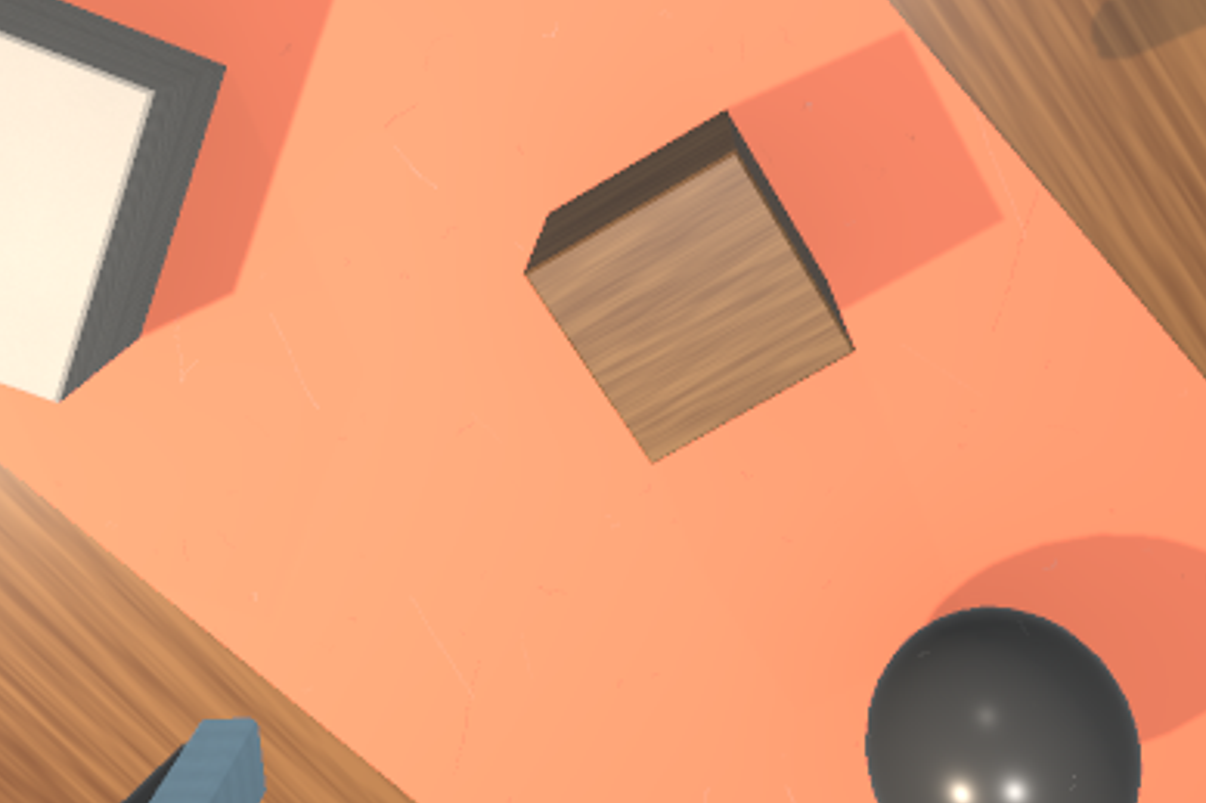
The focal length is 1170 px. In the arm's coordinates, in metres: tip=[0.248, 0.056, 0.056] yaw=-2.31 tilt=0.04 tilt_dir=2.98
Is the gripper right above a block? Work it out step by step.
Block: at (686, 289)
Where the gripper would land: (748, 357)
Error right in the image ≈ -0.011 m
Error up in the image ≈ 0.014 m
Image right, in the arm's axes = (cos(yaw), sin(yaw)) = (cos(-2.31), sin(-2.31)) = (-0.674, -0.739)
Image up, in the arm's axes = (-sin(yaw), cos(yaw)) = (0.739, -0.674)
Move = error right × image right + error up × image up = -0.011 × (-0.674, -0.739) + 0.014 × (0.739, -0.674) = (0.018, -0.001) m
New position = tip + move = (0.248, 0.056) + (0.018, -0.001) = (0.266, 0.055) m
Length of the move = √(0.018² + (-0.001)²) = 0.018 m
Lined up (within 0.02 m)? 0.018 < 0.02, so yes
